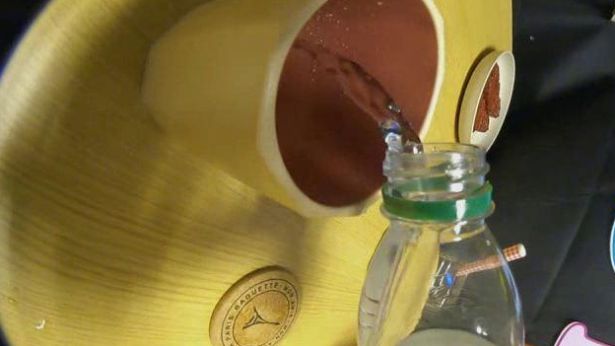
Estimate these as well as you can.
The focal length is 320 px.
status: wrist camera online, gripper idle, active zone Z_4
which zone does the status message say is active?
the active zone is Z_4.
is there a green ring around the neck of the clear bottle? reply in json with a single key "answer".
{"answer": "yes"}
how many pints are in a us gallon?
8 pints
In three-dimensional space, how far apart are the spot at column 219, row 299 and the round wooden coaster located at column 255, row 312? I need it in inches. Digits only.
1.6
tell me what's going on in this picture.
a clear liquid is running between a faceted cup with a reddish-brown inside and a clear plastic bottle, above a wood-grain surface with a round wooden disc and a small dish nearby.
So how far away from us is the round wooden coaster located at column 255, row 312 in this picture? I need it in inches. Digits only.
8.6
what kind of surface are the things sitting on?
they're on a yellowish wood-grain surface, with dark fabric off to the right.
